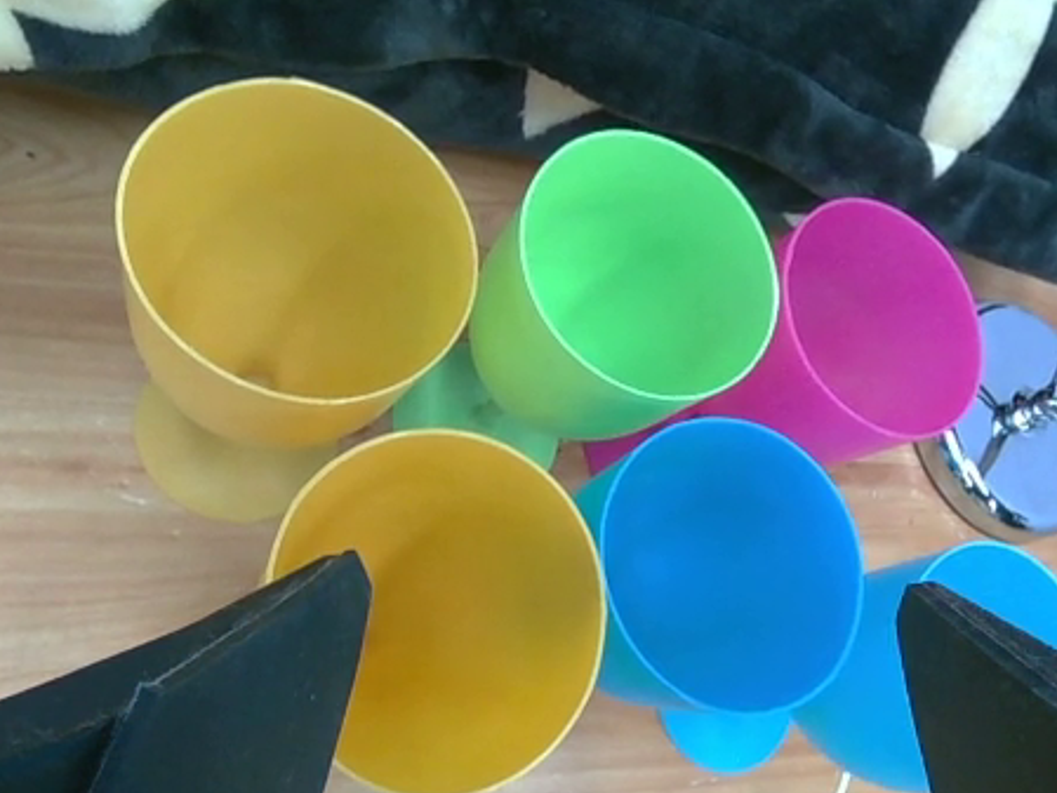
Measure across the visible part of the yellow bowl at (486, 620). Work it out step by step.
Actual size ≈ 8.5 cm
Opposite edges: (383, 438), (513, 776)
Apparent size = sqrt((513 - 383)^2 + (776 - 438)^2) = 362 px
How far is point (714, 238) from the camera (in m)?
0.292
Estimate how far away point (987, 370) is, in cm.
53.3
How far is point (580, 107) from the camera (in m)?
0.369
